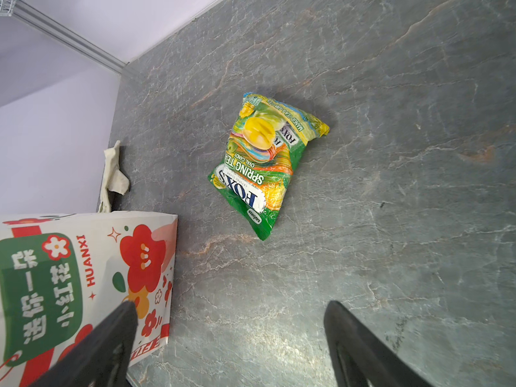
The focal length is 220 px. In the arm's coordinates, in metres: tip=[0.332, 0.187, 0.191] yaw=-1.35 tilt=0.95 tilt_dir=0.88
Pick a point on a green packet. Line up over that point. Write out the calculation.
Green packet: pixel (273, 132)
Going straight down, the gripper lands at: (339, 272)
Offset right in the image: about -0.044 m
Offset up in the image: about 0.145 m
Image right, in the arm's axes = (cos(yaw), sin(yaw)) = (cos(-1.35), sin(-1.35)) = (0.219, -0.976)
Image up, in the arm's axes = (-sin(yaw), cos(yaw)) = (0.976, 0.219)
Move = offset right * image right + offset up * image up = -0.044 * (0.219, -0.976) + 0.145 * (0.976, 0.219) = (0.132, 0.075) m
New position = tip + move = (0.332, 0.187) + (0.132, 0.075) = (0.464, 0.262) m
Distance to move = sqrt(0.132^2 + 0.075^2) = 0.152 m
Already lined up (within 0.02 m)? 0.152 >= 0.02, so no
